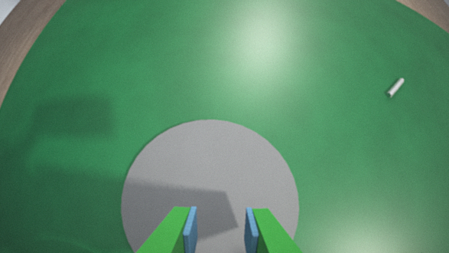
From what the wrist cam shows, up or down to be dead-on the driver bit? up
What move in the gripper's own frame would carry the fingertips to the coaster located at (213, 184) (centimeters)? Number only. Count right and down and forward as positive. [-0.5, -1.0, +2.4]
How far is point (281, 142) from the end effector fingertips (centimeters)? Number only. 6.1
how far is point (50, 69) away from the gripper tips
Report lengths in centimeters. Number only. 22.0
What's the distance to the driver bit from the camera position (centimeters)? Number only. 12.8
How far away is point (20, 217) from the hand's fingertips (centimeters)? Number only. 17.3
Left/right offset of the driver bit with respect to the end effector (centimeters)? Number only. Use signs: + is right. +15.1
